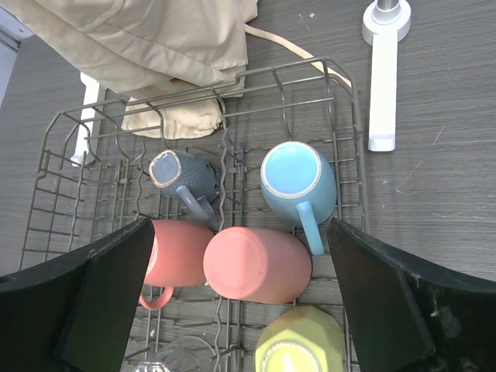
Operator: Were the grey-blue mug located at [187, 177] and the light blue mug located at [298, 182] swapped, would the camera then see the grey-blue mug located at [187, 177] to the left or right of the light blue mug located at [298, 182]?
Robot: right
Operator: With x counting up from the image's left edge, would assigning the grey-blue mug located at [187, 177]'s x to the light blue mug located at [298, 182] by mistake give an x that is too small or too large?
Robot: too small
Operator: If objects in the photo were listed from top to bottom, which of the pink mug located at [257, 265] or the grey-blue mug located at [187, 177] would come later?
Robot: the pink mug
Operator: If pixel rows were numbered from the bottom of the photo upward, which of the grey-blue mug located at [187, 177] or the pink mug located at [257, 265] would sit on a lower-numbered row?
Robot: the pink mug
